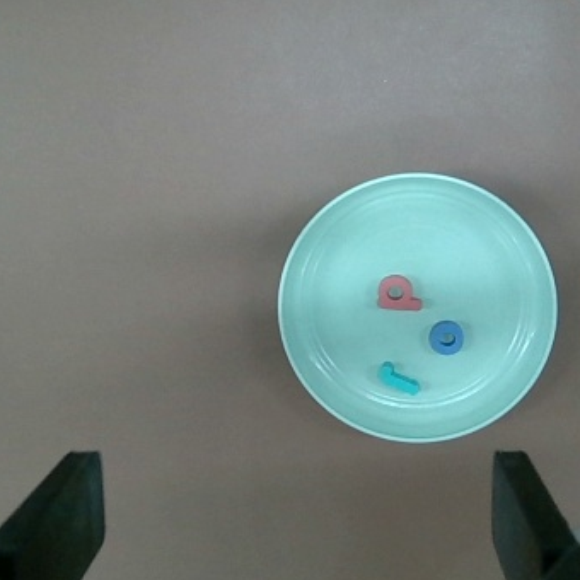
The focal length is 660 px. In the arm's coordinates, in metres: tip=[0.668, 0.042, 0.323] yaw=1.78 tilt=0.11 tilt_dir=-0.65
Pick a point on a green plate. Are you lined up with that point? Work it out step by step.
Green plate: pixel (353, 246)
Going straight down, the gripper lands at: (365, 228)
Offset right in the image ≈ -0.009 m
Offset up in the image ≈ -0.013 m
Image right, in the arm's axes = (cos(yaw), sin(yaw)) = (cos(1.78), sin(1.78)) = (-0.208, 0.978)
Image up, in the arm's axes = (-sin(yaw), cos(yaw)) = (-0.978, -0.208)
Move = offset right * image right + offset up * image up = -0.009 * (-0.208, 0.978) + (-0.013) * (-0.978, -0.208) = (0.015, -0.006) m
Goal = tip + move = (0.668, 0.042) + (0.015, -0.006) = (0.683, 0.036) m
Distance to move = sqrt(0.015^2 + (-0.006)^2) = 0.016 m
Lined up (within 0.02 m)? 0.016 < 0.02, so yes
